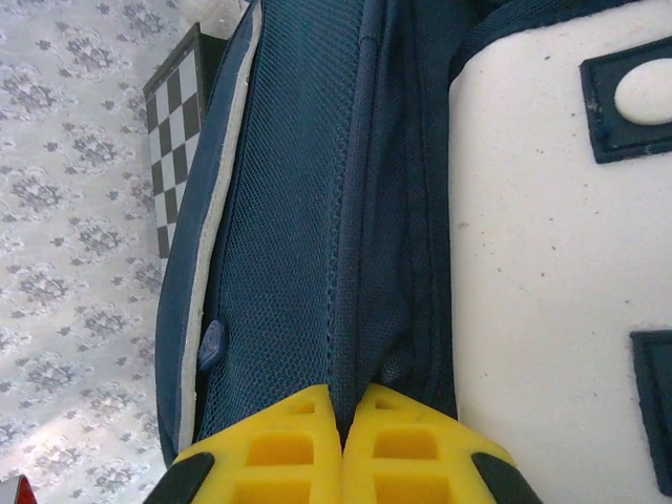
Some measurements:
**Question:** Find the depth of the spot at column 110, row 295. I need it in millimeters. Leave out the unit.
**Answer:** 558

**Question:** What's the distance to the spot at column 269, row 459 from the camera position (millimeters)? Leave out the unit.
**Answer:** 71

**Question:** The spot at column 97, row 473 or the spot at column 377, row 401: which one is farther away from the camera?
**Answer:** spot at column 97, row 473

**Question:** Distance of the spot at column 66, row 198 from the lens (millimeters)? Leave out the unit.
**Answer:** 511

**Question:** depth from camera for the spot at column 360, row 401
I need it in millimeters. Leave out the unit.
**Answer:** 81

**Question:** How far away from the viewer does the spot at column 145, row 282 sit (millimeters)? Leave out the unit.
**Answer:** 585

